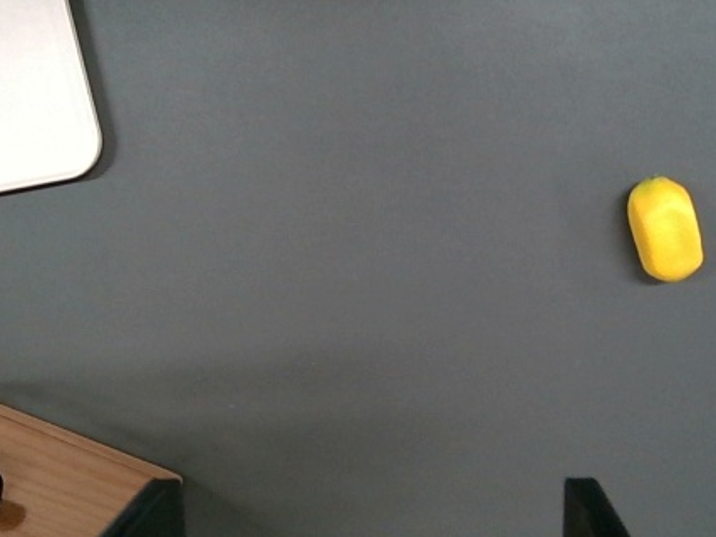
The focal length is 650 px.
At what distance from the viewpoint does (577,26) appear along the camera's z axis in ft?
1.605

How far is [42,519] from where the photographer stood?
49.8 cm

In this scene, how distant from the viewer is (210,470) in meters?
0.608

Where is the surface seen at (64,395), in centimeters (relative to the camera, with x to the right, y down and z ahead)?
(-26.9, 11.7, 61.3)

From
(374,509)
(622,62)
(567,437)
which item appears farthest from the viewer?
(374,509)

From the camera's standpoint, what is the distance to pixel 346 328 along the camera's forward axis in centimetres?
56.2

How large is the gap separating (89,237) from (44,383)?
14.8 cm

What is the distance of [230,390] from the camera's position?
1.933 ft

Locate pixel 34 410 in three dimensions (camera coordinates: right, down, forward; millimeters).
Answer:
(-300, 132, 621)

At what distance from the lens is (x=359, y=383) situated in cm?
57.1

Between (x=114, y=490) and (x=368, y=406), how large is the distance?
223mm

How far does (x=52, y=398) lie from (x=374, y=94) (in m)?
0.404

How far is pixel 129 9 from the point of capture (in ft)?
1.759

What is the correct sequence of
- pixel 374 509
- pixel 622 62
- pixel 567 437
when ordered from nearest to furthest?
pixel 622 62 → pixel 567 437 → pixel 374 509

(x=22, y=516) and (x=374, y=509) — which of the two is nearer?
(x=22, y=516)

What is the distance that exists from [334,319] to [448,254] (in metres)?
0.114

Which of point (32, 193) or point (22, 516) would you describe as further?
point (32, 193)

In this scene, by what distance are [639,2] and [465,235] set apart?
22.5 centimetres

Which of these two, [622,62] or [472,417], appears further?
[472,417]

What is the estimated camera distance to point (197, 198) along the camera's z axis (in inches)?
22.02

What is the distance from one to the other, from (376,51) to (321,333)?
0.240m

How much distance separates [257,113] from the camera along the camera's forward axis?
0.538 m

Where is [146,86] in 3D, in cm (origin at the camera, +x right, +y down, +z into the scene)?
(-17.4, -15.0, 54.6)
